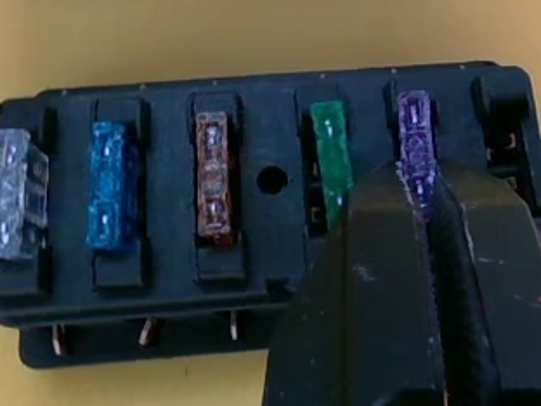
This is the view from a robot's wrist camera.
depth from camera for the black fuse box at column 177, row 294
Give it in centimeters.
11.1 cm.

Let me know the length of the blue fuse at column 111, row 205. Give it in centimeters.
2.1 cm.

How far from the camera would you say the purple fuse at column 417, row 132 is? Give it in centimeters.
10.8 cm.

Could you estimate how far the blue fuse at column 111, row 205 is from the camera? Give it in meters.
0.110 m.

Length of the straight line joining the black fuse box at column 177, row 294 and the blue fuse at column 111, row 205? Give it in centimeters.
1.8 cm.

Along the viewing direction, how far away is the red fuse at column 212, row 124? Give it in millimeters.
117 mm.

